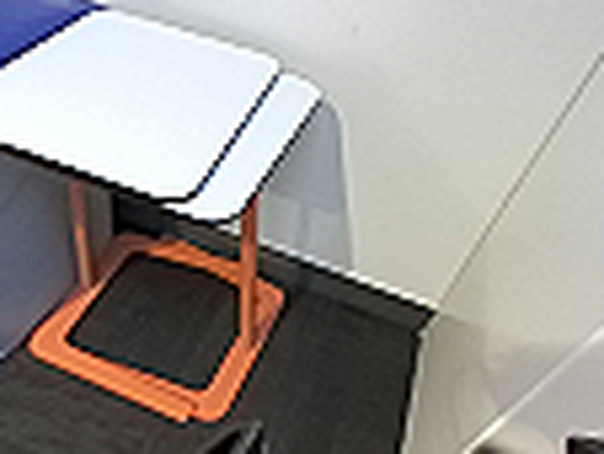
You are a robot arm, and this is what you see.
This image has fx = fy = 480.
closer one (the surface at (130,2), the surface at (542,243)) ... The surface at (542,243)
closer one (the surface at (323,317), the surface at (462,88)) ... The surface at (462,88)
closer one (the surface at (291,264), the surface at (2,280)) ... The surface at (2,280)
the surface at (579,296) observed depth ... 0.587 metres
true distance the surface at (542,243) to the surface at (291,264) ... 0.737 metres
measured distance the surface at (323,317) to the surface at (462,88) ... 0.706 metres
